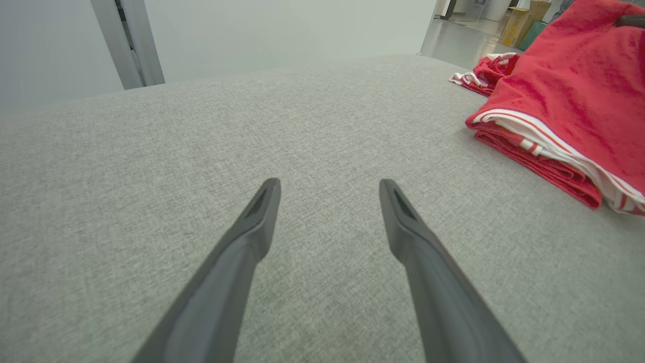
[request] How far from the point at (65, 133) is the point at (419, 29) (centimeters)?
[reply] 110.9 centimeters.
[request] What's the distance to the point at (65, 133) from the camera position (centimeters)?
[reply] 16.4 centimeters.
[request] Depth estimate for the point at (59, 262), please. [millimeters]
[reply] 100 millimeters.
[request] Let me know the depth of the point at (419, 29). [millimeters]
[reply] 958 millimeters.
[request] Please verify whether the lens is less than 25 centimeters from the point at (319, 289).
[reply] Yes.
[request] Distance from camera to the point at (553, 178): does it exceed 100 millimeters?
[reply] Yes.
